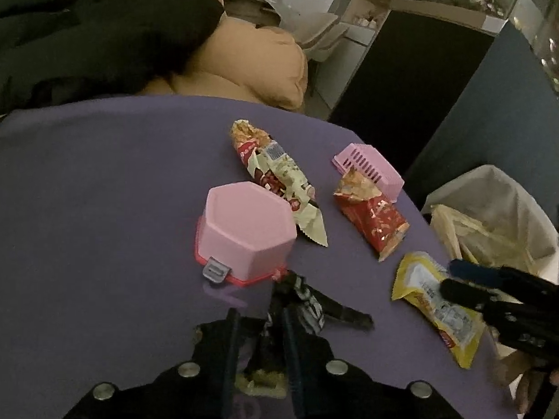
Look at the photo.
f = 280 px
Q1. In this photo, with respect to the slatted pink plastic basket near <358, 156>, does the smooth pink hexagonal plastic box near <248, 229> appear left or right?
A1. left

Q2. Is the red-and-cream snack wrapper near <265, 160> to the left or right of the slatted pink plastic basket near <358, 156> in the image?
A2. left

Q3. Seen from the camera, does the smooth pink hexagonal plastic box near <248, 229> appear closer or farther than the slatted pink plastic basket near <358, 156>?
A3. closer

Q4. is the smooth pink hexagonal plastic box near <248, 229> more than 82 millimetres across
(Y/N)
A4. N

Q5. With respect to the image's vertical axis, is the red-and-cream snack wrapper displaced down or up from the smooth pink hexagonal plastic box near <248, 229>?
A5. up

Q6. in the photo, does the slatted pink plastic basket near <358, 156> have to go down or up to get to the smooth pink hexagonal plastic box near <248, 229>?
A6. down

